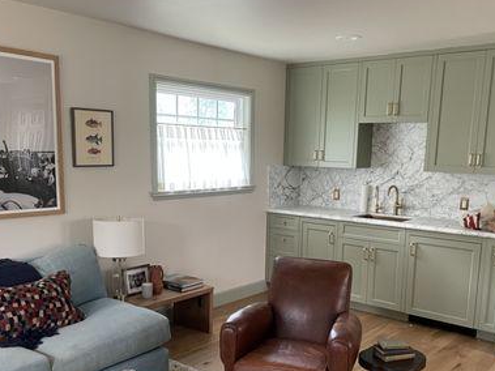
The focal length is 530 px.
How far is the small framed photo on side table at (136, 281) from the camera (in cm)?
398.2
